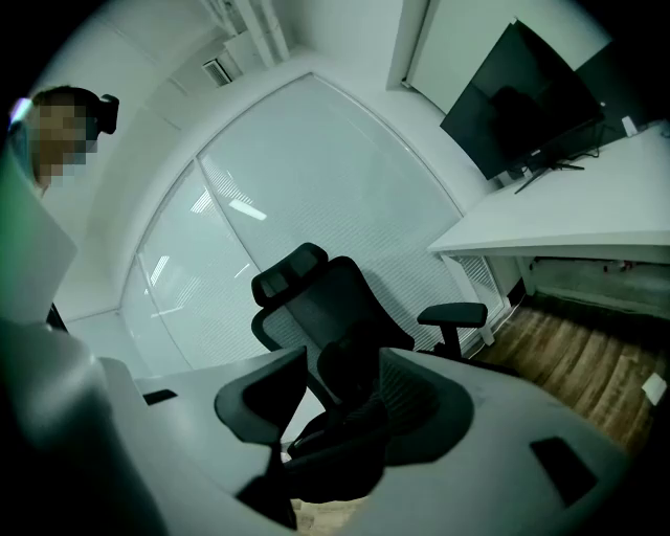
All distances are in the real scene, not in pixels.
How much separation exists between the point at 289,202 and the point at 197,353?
4.906ft

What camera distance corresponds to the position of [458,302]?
85.6 cm

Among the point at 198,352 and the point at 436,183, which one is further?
the point at 198,352

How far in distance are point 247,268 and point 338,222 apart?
0.644 m

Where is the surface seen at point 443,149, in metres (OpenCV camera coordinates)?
(0.719, -0.809, 0.785)

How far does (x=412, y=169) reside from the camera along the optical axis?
83.3 centimetres

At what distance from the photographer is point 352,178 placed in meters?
0.868

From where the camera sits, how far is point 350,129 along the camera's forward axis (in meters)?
0.848

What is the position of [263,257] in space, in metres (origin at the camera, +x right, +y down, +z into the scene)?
(-0.450, -0.081, 0.936)

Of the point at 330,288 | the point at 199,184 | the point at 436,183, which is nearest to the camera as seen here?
the point at 330,288

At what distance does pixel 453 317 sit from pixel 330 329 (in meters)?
0.468

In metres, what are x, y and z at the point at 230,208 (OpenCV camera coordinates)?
(-0.723, -0.423, 0.939)

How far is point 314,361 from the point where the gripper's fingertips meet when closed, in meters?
0.592

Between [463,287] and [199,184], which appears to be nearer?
[463,287]

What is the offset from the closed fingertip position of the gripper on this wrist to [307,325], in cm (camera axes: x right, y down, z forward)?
(-11.4, 18.2, 54.6)

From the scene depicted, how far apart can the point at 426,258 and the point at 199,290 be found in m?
1.605

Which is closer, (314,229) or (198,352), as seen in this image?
(314,229)

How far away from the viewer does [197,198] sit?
963 mm

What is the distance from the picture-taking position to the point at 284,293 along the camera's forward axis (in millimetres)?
685

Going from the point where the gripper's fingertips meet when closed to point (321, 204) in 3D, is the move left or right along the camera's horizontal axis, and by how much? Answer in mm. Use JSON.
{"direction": "left", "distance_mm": 74}

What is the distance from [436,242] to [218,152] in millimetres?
1714

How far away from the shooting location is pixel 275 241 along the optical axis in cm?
92.4

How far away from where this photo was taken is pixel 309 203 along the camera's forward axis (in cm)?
89.6

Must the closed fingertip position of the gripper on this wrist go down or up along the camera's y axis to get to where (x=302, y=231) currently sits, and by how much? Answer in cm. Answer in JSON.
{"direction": "up", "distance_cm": 27.8}

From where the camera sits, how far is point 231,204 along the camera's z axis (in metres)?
0.937

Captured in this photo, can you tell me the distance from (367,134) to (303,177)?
20.53 inches

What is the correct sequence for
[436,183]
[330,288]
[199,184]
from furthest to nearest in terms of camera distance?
[199,184]
[436,183]
[330,288]
